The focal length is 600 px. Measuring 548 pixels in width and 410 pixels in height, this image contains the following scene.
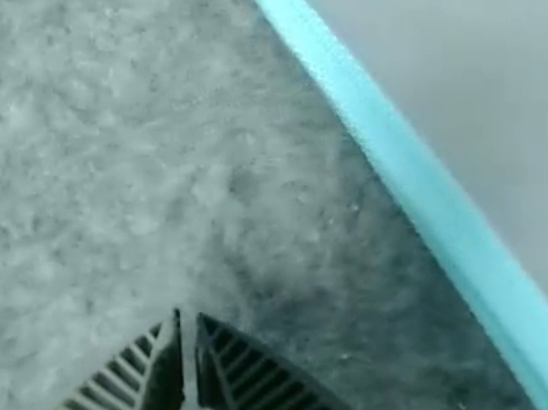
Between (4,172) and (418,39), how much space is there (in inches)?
4.40

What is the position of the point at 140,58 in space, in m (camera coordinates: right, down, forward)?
(-0.035, -0.039, 0.160)

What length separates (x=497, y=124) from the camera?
0.490ft

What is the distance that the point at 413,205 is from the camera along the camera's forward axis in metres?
0.14

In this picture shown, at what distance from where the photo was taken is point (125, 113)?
0.16 meters

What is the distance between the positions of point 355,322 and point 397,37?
7.3cm

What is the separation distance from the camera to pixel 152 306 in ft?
0.47

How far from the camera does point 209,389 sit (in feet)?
0.37

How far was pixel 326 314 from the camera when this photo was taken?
0.14 m

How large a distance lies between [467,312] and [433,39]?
0.226 feet

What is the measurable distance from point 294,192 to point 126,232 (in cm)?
4.3

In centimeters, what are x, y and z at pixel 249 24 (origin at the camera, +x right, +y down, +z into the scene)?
(-0.7, -4.7, 16.1)

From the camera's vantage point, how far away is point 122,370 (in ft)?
0.35

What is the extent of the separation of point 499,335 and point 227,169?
7.5cm

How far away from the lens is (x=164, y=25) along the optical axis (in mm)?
163

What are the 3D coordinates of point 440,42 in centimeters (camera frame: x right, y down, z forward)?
(4.1, -4.0, 15.6)

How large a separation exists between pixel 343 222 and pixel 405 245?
1.6 centimetres

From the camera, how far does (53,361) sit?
0.14 m
